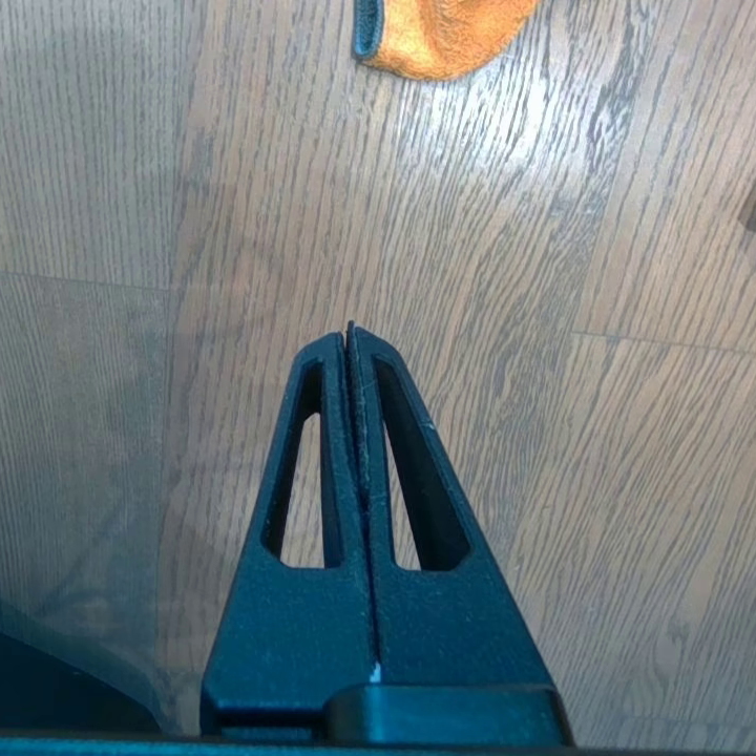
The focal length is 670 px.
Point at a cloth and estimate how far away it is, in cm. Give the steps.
Pixel: (421, 38)
Edge pixels: (354, 39), (510, 39)
Span in the image = 510 - 354 = 156 px
Actual span: about 8.2 cm
Distance from the camera = focal length * actual span / span in the image = 670 * 8.2 / 156 = 35.2 cm
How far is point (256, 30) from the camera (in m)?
0.369
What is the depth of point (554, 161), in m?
0.393
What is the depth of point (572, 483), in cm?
47.3
